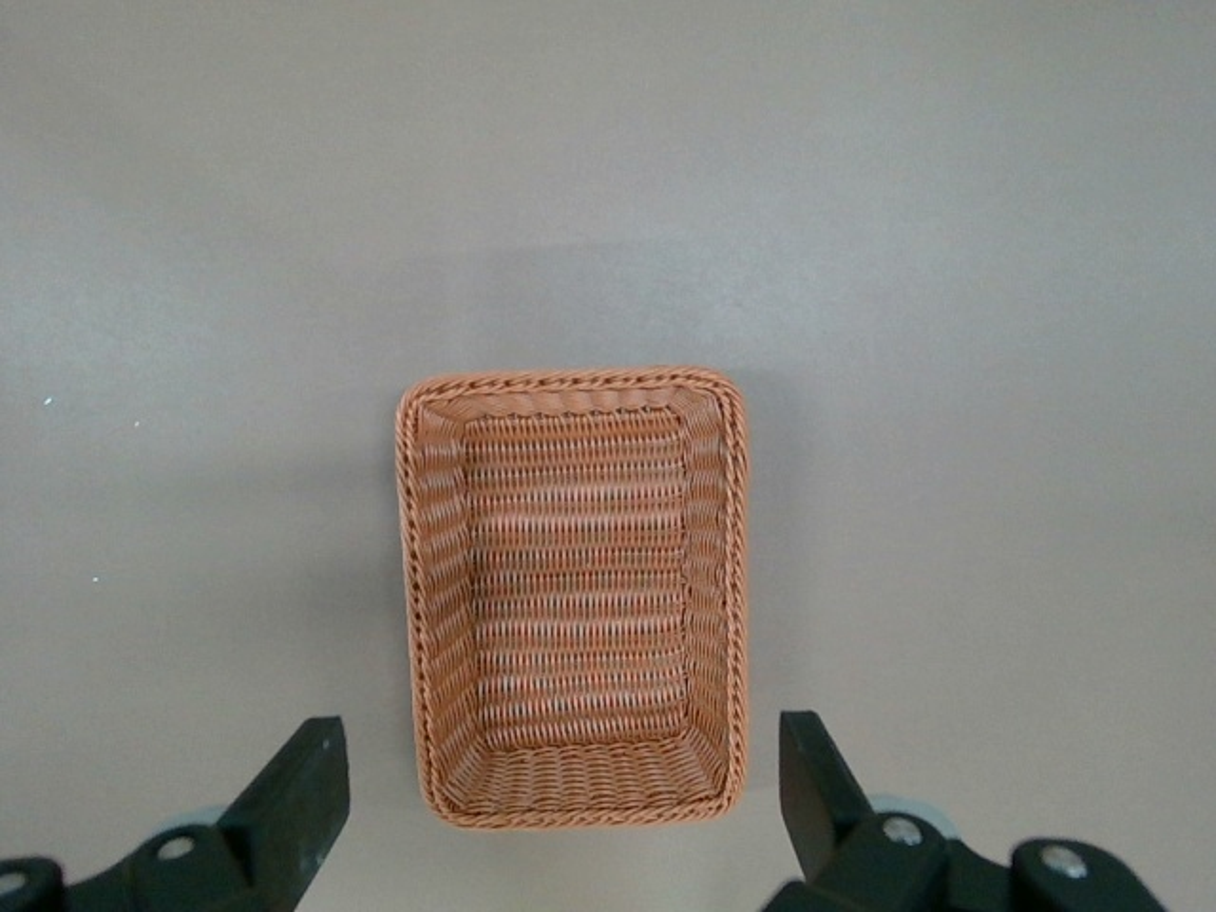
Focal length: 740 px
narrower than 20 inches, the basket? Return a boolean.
True
